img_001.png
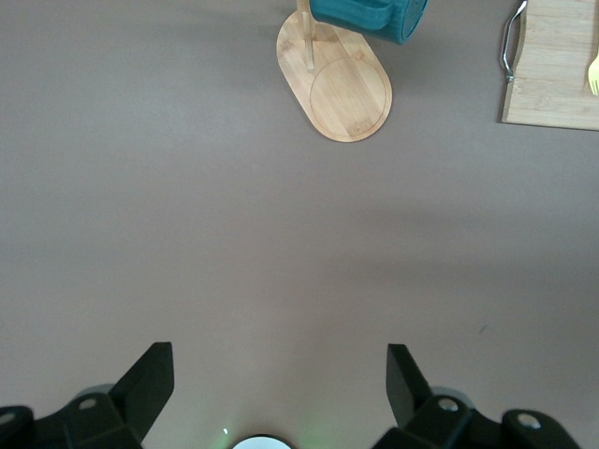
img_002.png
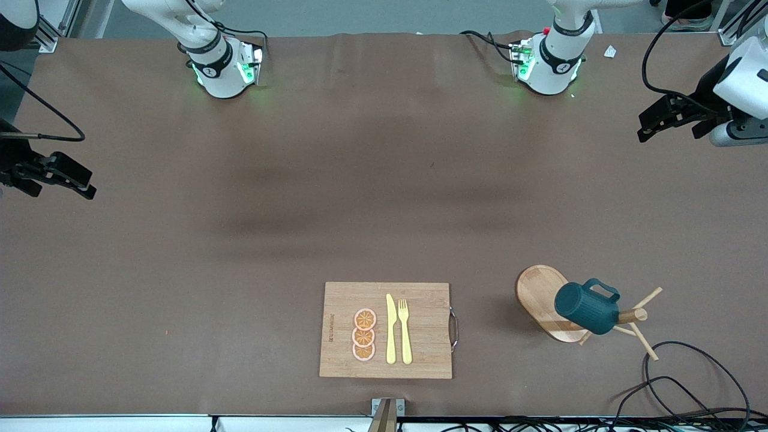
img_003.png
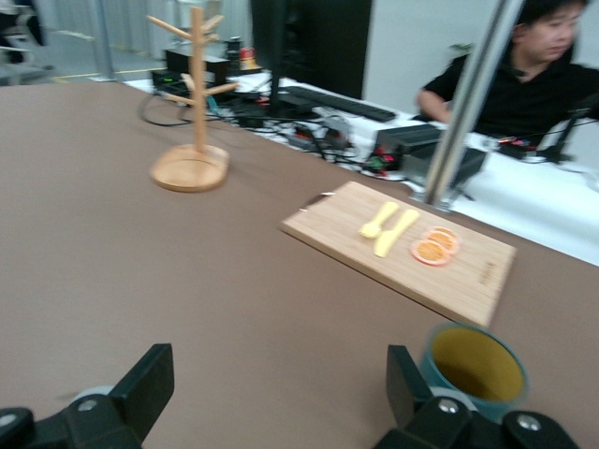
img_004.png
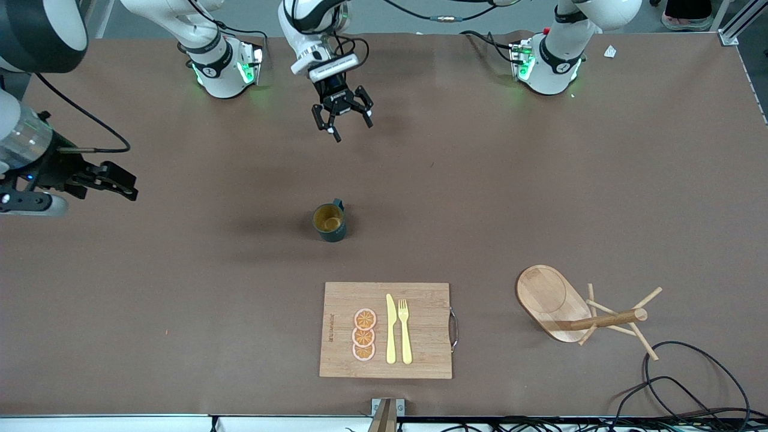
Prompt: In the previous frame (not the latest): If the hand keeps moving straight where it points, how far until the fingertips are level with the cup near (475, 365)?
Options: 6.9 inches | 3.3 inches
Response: 6.9 inches

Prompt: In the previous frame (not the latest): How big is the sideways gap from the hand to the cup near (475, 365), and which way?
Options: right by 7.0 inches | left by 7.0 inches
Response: right by 7.0 inches

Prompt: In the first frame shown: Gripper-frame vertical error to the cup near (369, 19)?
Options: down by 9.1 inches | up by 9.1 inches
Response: up by 9.1 inches

